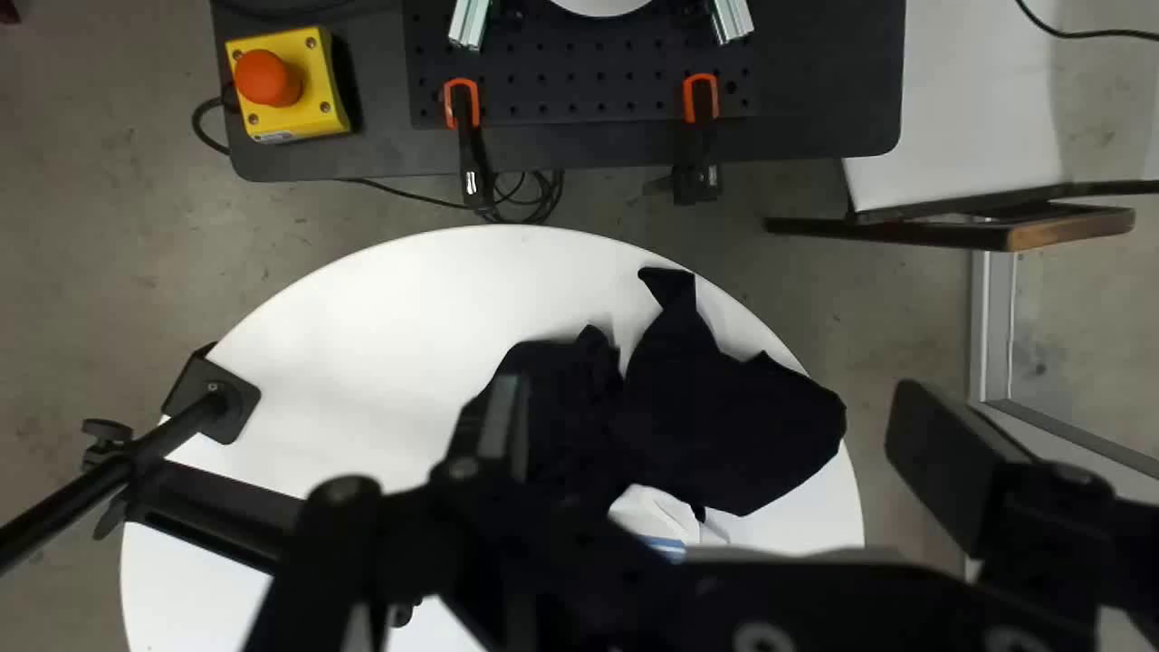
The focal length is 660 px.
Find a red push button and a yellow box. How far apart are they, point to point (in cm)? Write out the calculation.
Red push button: pixel (266, 77), depth ≈ 50.0 cm
Yellow box: pixel (312, 100), depth ≈ 52.8 cm
Gap across the image ≈ 2.5 cm
Depth gap = 52.8 - 50.0 = 2.8 cm
Straight-line distance = √(gap across the image² + depth gap²) = √(2.5² + 2.8²) = 3.8 cm
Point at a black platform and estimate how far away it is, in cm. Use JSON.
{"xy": [588, 144], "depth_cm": 59.5}
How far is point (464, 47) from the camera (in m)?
0.553
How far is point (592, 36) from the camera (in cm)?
55.6
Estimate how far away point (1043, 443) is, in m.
1.315
